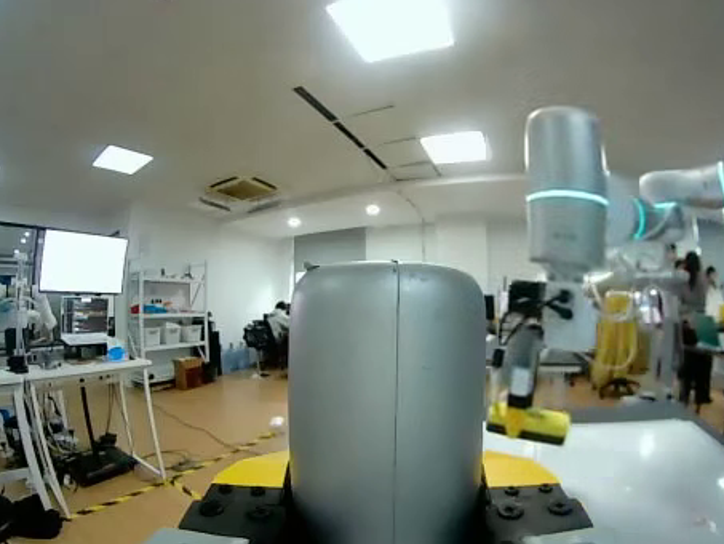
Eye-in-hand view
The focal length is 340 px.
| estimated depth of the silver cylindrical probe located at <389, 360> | 0.072 m |
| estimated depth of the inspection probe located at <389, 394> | 0.070 m |
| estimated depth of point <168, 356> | 3.994 m |
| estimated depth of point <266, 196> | 4.418 m |
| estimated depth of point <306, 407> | 0.075 m |
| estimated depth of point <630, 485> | 0.270 m |
